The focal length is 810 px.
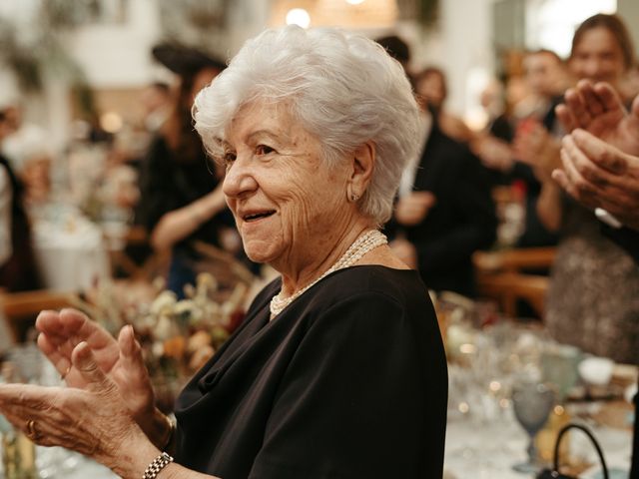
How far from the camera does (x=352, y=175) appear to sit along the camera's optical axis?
1.47m

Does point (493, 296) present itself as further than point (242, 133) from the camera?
Yes

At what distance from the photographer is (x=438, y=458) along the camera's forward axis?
1398 millimetres

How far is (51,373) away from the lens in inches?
99.0

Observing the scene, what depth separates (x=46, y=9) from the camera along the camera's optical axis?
18672 mm

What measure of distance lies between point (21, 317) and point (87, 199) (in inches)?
139

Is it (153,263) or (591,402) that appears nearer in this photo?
(591,402)

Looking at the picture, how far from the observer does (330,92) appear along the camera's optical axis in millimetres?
1390

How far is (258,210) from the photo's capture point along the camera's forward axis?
56.8 inches

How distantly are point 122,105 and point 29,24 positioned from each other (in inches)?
149

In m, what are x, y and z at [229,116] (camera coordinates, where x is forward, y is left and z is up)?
(1.46, 0.16, 0.22)

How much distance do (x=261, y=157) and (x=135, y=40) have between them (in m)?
20.7

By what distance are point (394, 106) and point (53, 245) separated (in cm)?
543

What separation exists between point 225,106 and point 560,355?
154 cm

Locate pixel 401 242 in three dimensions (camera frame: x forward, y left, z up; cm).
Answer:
(362, -37, -2)

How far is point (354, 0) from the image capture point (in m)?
8.17

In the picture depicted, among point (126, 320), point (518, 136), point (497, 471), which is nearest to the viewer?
point (497, 471)

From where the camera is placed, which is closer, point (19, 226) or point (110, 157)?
point (19, 226)

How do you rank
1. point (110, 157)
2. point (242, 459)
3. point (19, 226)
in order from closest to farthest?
point (242, 459) < point (19, 226) < point (110, 157)

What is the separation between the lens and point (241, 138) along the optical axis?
1449 millimetres

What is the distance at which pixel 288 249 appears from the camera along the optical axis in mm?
1458

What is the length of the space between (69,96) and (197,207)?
18.5 metres

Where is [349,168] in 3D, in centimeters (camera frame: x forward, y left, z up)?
(146, -6, 13)
